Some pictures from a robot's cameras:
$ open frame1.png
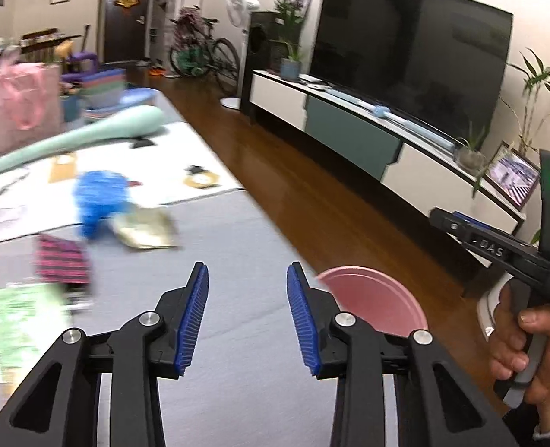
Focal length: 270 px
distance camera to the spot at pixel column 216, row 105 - 219.2 centimetres.
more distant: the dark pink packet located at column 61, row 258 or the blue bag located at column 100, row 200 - The blue bag.
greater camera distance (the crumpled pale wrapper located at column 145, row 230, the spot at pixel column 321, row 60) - The spot at pixel column 321, row 60.
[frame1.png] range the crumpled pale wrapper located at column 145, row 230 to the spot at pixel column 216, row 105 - 222.7 centimetres.
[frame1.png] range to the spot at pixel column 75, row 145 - 40.8 centimetres.
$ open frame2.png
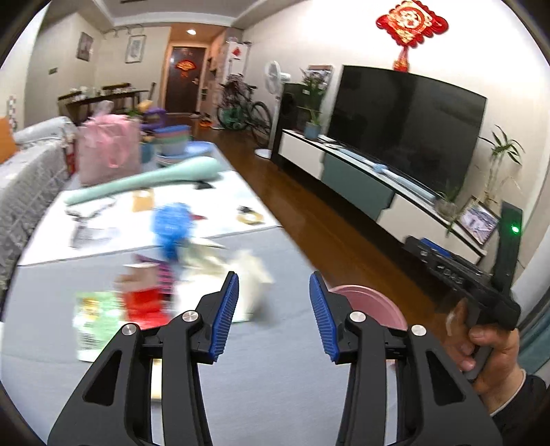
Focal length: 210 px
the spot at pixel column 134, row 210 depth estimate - 39.9 centimetres.
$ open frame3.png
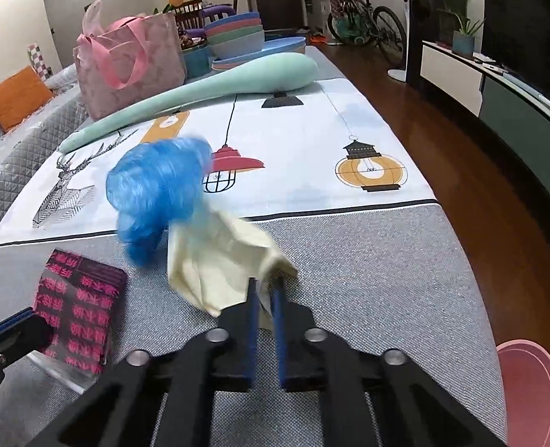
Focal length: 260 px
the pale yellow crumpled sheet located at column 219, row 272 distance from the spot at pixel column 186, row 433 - 9.5 centimetres.
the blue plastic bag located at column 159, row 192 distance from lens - 12.9 centimetres.
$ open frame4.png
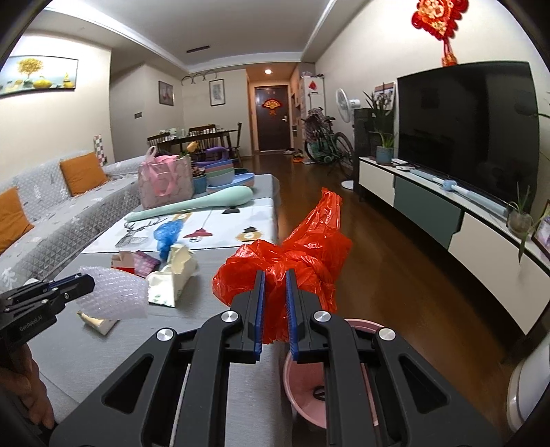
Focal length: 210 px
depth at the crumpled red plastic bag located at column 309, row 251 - 15.4 centimetres.
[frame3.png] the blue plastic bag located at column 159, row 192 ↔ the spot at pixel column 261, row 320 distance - 8.7 centimetres.
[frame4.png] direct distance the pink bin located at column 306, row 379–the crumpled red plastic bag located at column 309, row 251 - 45.5 centimetres.
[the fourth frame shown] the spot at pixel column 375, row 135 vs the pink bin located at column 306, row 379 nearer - The pink bin located at column 306, row 379.
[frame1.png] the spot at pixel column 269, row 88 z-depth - 154.0 centimetres.
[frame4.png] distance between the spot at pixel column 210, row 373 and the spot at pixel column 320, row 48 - 439.4 centimetres.
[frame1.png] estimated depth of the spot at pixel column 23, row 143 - 35.1 centimetres.
